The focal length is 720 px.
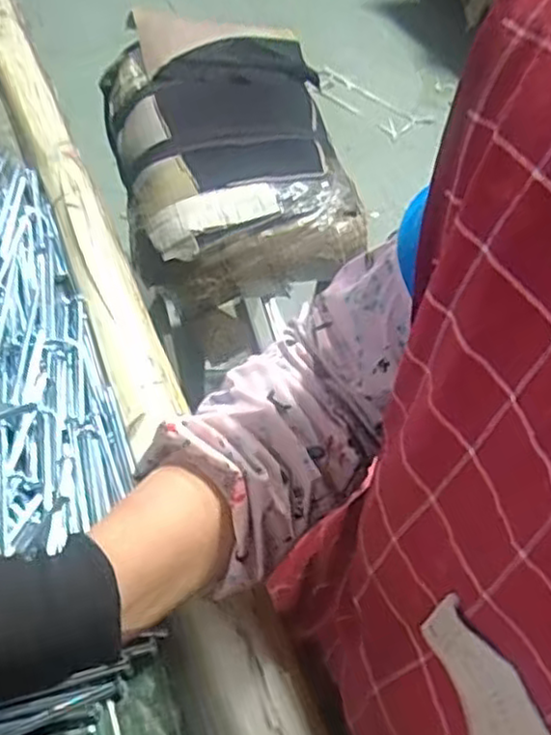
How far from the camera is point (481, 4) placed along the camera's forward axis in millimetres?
1967

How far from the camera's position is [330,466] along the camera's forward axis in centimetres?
39.0

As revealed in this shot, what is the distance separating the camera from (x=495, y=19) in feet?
0.836

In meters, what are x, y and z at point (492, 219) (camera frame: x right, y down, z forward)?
(0.075, -0.051, 0.251)

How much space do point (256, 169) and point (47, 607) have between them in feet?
2.242

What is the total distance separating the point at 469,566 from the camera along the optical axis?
0.887ft

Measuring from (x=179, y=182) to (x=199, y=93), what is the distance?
0.180 m

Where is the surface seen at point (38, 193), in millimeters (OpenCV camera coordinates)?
(-199, -146, 594)

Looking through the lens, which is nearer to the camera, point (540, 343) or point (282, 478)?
point (540, 343)

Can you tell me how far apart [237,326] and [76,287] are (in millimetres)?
467

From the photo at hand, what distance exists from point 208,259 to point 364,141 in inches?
42.60

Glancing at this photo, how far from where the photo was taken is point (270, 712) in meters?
0.352

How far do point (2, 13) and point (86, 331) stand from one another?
1.503ft

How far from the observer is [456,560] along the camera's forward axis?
0.276 m

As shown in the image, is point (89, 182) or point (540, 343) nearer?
point (540, 343)

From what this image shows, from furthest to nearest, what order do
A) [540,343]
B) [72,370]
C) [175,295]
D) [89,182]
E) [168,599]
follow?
[175,295], [89,182], [72,370], [168,599], [540,343]

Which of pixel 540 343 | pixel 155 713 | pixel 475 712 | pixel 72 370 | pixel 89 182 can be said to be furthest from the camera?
pixel 89 182

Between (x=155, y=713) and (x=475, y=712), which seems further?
(x=155, y=713)

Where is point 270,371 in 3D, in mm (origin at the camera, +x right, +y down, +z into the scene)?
(-3, 2, 391)

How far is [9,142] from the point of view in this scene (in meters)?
0.649

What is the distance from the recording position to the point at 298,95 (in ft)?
3.295

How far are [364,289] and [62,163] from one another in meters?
0.344

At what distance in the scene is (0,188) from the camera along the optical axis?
1.980 ft
